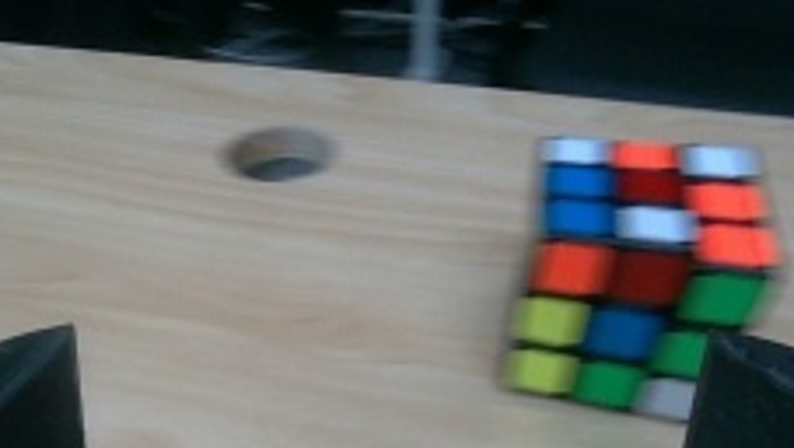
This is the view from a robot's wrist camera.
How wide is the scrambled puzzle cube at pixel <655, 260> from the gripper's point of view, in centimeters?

Around 5.4 cm, I'd say.

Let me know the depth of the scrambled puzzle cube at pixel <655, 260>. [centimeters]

18.2 cm from the camera.

